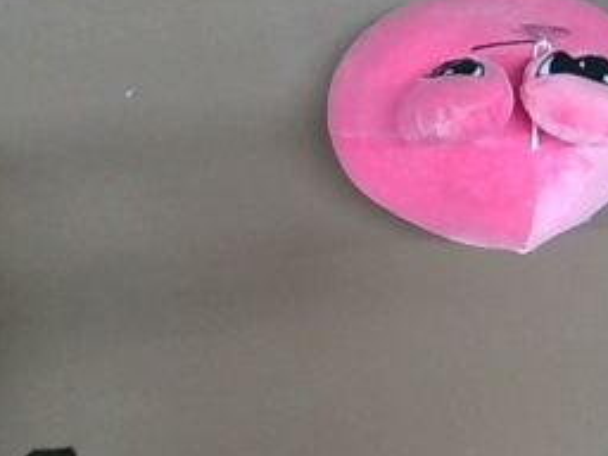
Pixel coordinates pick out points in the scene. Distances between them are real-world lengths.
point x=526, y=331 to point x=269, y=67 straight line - 0.249 m
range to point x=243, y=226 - 0.633 m
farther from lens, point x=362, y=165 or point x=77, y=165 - point x=77, y=165
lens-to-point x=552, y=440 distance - 0.645 m
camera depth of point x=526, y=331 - 0.627 m
